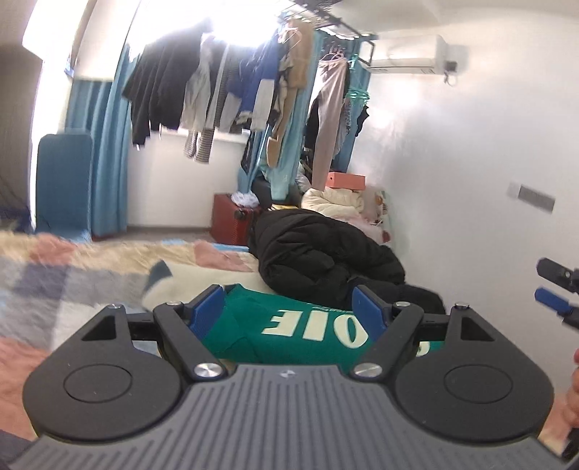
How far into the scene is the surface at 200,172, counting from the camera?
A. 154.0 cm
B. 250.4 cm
B. 250.4 cm

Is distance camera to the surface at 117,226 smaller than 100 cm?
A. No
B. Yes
A. No

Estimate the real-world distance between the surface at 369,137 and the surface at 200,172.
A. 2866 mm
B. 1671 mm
B. 1671 mm

